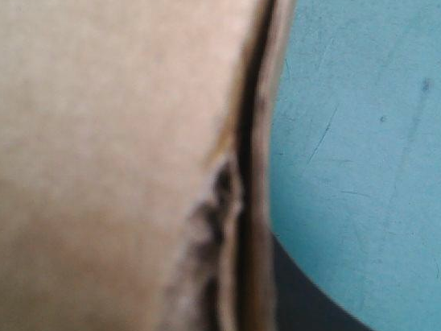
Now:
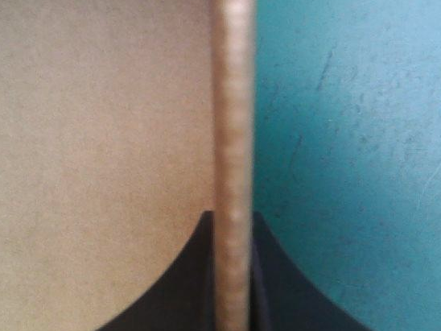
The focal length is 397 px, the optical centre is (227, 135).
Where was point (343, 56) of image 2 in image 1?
out of view
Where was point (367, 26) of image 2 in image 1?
out of view
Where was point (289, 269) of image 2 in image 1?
on the gripper
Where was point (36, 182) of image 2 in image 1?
out of view
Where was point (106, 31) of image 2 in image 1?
out of view
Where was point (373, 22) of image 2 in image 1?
out of view
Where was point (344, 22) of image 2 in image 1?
out of view
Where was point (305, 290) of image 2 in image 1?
on the gripper
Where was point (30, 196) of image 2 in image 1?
out of view
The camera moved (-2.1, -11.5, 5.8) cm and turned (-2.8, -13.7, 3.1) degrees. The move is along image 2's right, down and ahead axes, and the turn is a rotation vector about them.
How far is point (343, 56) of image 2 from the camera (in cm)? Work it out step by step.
In image 1: out of view, so can't triangulate
Estimated depth ≈ 24.4 cm
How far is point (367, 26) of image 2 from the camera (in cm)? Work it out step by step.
In image 1: out of view, so can't triangulate
Estimated depth ≈ 24.1 cm
